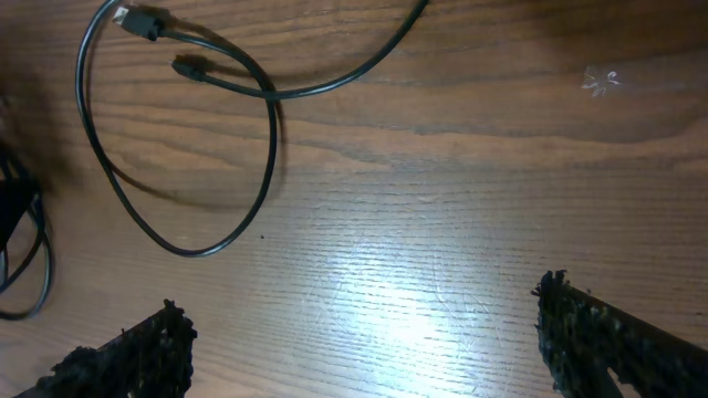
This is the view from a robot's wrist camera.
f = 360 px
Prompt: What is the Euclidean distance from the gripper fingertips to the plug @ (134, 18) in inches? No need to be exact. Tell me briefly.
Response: Roughly 10 inches.

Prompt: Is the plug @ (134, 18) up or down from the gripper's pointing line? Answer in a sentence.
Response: Go up.

